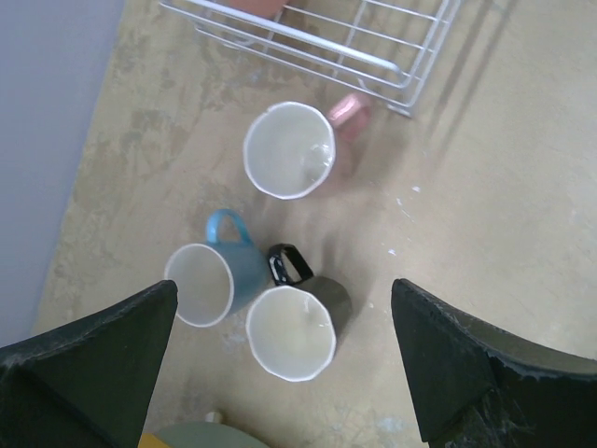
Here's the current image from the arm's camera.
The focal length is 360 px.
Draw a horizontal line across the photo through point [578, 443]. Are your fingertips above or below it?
above
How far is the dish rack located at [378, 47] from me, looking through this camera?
38.8cm
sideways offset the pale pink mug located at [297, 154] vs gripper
right by 0.3cm
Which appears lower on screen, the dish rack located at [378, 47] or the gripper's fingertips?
the gripper's fingertips
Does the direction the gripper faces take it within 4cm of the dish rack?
no
